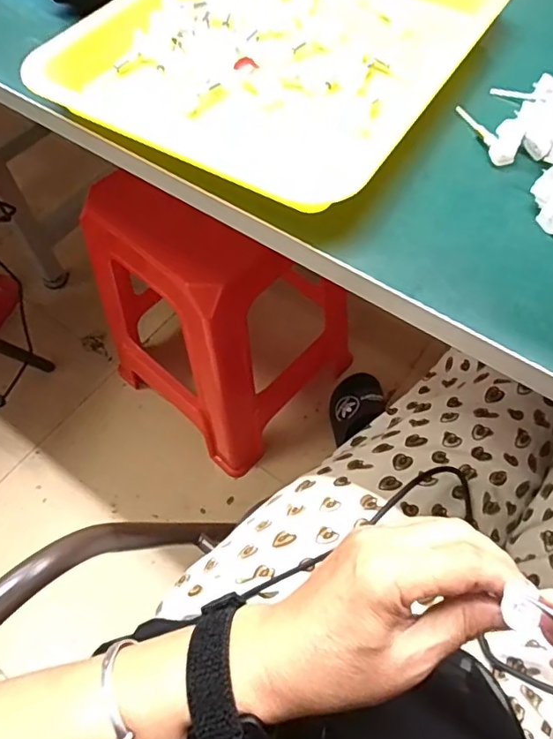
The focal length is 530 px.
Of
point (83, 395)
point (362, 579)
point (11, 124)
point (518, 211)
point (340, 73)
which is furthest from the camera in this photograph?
point (11, 124)

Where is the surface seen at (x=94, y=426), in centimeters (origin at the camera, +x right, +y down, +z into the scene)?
(-36.1, 11.1, 107.8)

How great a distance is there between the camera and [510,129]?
36.1 cm

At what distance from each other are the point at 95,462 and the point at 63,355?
0.882ft

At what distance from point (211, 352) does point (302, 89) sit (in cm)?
39.9

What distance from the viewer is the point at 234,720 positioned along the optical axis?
248 mm

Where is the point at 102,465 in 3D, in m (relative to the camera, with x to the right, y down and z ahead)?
(-0.330, 0.182, 1.036)

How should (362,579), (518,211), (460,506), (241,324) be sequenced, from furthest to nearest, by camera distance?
(241,324)
(460,506)
(518,211)
(362,579)

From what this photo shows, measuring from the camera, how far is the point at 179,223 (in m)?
0.73

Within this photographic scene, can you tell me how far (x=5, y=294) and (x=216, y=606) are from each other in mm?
1133

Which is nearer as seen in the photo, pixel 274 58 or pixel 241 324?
pixel 274 58

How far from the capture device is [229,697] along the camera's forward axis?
0.25 meters

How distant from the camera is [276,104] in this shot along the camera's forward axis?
0.39 meters

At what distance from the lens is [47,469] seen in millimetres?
1039

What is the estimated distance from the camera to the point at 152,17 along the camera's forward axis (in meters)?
0.42

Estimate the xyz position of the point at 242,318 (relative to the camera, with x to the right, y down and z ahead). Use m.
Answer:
(-0.047, -0.070, 0.726)

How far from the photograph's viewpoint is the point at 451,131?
375 mm

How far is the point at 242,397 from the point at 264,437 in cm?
17.8

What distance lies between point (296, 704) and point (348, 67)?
1.380 feet

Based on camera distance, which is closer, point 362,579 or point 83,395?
point 362,579

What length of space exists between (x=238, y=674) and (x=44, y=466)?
896mm

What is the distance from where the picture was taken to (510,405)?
1.653ft

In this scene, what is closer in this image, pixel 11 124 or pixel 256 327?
pixel 256 327
